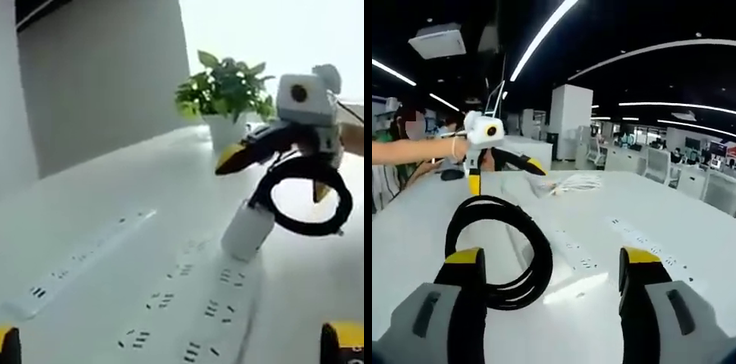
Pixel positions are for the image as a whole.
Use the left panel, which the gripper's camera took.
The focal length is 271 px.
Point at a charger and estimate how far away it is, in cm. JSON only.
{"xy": [246, 229], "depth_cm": 24.3}
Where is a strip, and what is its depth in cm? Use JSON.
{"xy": [184, 324], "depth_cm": 18.3}
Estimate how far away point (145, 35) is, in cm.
216.9
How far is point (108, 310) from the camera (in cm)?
25.1
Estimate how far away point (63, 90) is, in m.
2.706
